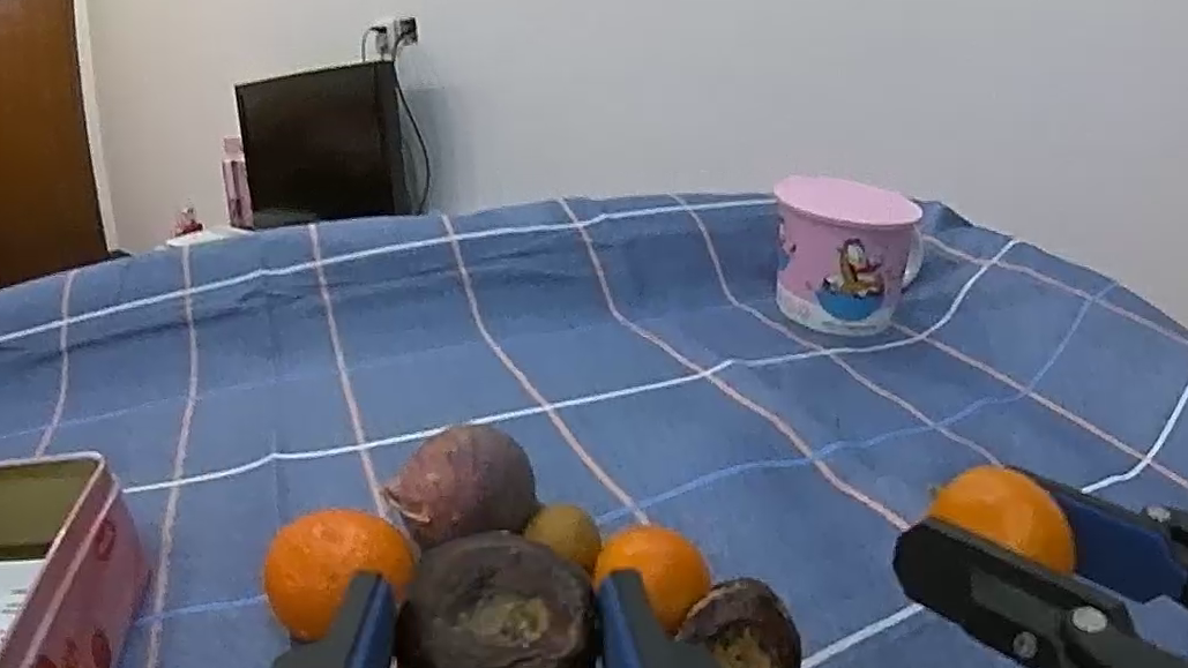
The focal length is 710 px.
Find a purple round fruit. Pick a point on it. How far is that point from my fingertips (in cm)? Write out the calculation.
Where the fingertips would meet: pixel (492, 595), depth ~ 13.1 cm
Purple round fruit: pixel (463, 486), depth ~ 21.9 cm
Forward = object depth - fingertip depth = 21.9 - 13.1 = 8.8 cm
Right of the fingertips ~ -0.9 cm
Down from the fingertips ~ -1.2 cm
Distance = sqrt(forward**2 + right**2 + down**2) = sqrt(8.8**2 + (-0.9)**2 + (-1.2)**2) = 8.9 cm
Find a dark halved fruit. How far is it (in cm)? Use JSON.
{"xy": [746, 639], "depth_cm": 16.7}
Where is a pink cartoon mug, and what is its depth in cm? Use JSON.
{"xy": [844, 270], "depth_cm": 38.9}
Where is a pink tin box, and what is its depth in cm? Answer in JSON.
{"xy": [53, 662], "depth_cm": 15.9}
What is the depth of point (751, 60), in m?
1.04
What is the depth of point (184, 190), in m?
2.92
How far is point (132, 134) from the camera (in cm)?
321.4
